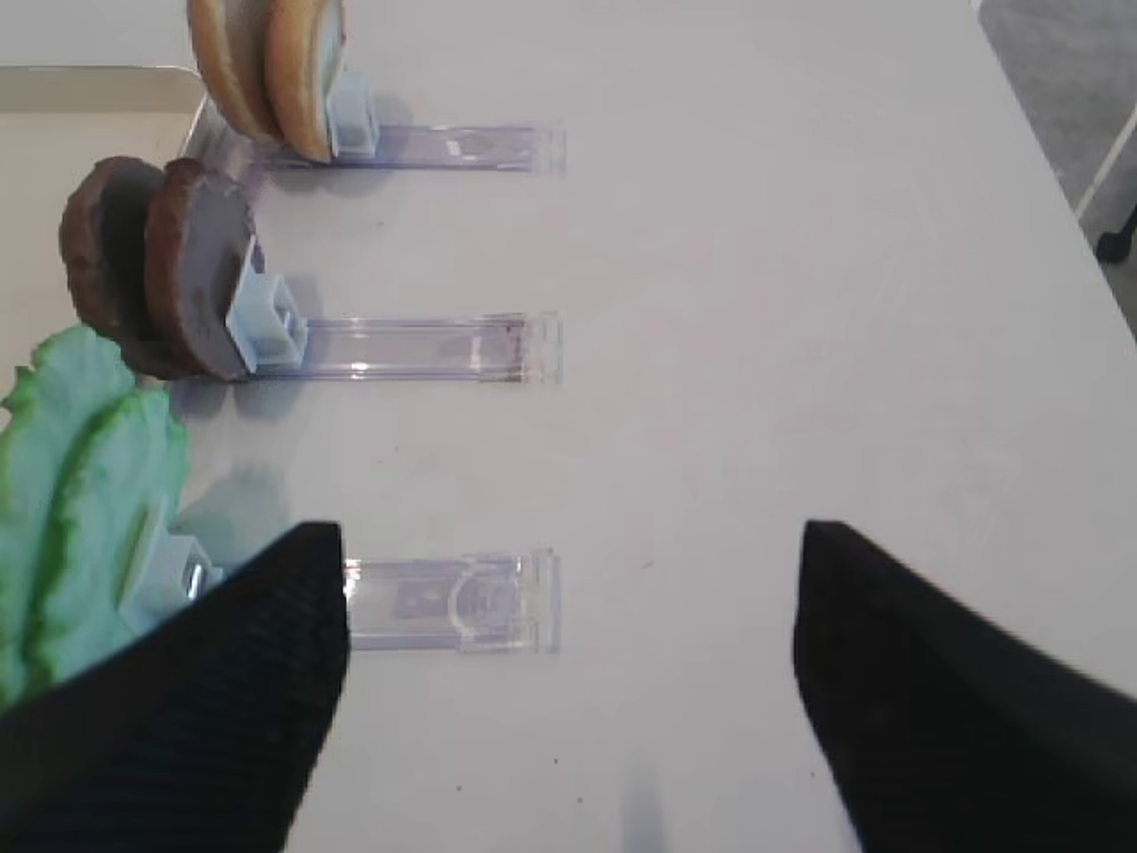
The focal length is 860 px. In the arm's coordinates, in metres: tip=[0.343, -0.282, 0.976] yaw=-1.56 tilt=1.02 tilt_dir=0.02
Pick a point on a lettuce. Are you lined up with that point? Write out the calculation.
Lettuce: at (71, 478)
Going straight down, the gripper lands at: (576, 832)
Gap right in the picture ≈ -0.129 m
Gap up in the picture ≈ 0.064 m
Picture right, in the arm's axes = (cos(yaw), sin(yaw)) = (cos(-1.56), sin(-1.56)) = (0.011, -1.000)
Picture up, in the arm's axes = (-sin(yaw), cos(yaw)) = (1.000, 0.011)
Move = gap right * picture right + gap up * picture up = -0.129 * (0.011, -1.000) + 0.064 * (1.000, 0.011) = (0.063, 0.130) m
Goal = tip + move = (0.343, -0.282) + (0.063, 0.130) = (0.406, -0.152) m
Length of the move = sqrt(0.063^2 + 0.130^2) = 0.144 m
Lined up (within 0.02 m)? 0.144 >= 0.02, so no
